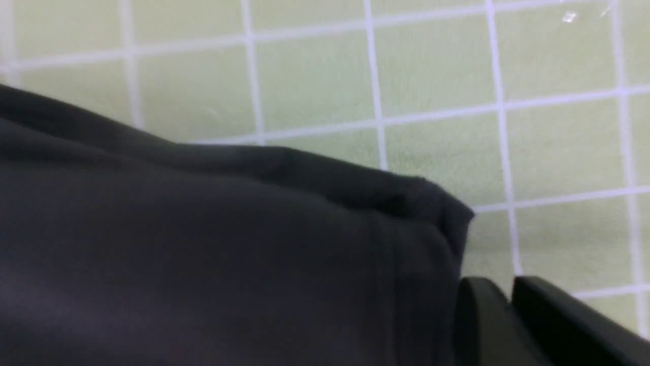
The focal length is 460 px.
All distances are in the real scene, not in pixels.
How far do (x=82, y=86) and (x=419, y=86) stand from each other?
129 mm

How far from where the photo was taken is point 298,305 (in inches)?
6.70

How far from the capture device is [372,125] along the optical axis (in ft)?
0.582

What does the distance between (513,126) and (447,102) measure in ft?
0.088

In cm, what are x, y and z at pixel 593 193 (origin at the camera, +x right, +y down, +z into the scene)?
(10.0, 0.1, 17.8)

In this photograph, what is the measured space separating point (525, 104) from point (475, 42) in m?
0.031

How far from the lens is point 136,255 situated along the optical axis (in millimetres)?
166

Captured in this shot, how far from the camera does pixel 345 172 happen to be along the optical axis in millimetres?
176

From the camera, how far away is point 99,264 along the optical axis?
0.165 metres

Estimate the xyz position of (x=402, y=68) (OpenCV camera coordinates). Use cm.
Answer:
(2.6, -4.7, 17.6)

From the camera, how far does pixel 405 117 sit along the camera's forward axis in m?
0.177

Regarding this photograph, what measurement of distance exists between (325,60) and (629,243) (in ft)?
0.449

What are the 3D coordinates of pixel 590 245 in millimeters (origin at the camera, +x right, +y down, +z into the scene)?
(99, 21, 179)

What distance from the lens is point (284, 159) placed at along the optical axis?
0.175 meters

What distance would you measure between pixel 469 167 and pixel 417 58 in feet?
0.153

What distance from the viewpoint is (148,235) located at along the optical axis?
0.166 meters

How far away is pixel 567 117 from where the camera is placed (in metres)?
0.176

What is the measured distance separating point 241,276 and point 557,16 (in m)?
0.153
